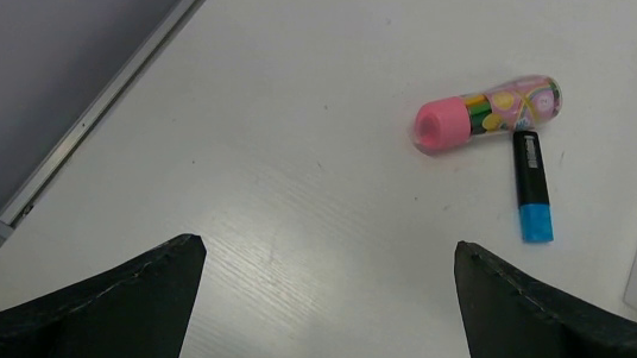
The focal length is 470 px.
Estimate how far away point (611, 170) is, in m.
0.452
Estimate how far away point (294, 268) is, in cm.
38.0
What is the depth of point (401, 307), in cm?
38.5
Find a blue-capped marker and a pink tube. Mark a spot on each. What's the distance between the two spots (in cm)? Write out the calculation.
Blue-capped marker: pixel (534, 188), depth: about 41.7 cm
Pink tube: pixel (487, 111), depth: about 40.0 cm
Gap across the image: about 8.1 cm
Depth gap = 41.7 - 40.0 = 1.7 cm
Distance = sqrt(gap across the image^2 + depth gap^2) = sqrt(8.1^2 + 1.7^2) = 8.3 cm
